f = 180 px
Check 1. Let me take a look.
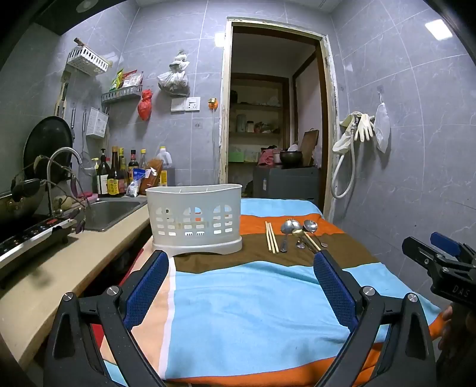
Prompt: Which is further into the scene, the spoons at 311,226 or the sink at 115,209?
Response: the sink

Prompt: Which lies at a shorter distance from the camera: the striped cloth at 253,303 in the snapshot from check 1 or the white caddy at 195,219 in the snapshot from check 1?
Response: the striped cloth

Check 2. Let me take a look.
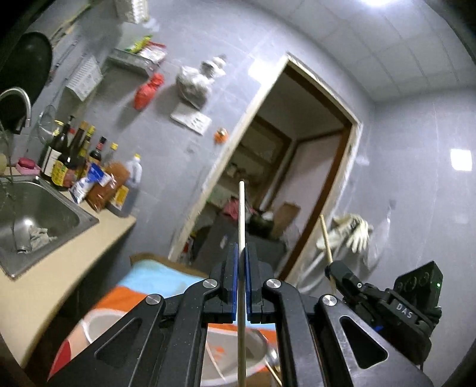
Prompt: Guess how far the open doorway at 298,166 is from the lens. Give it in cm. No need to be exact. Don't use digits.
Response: one hundred ninety-three centimetres

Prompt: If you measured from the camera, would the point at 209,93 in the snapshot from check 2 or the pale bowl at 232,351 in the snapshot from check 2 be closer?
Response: the pale bowl at 232,351 in the snapshot from check 2

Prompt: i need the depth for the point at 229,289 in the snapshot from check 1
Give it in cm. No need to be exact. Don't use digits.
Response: twenty-three centimetres

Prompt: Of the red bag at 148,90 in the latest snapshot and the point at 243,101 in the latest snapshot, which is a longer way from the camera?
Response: the point at 243,101 in the latest snapshot

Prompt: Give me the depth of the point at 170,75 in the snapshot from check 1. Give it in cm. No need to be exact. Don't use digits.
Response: seventy-nine centimetres

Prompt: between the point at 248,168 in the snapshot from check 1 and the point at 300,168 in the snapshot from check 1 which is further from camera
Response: the point at 248,168 in the snapshot from check 1

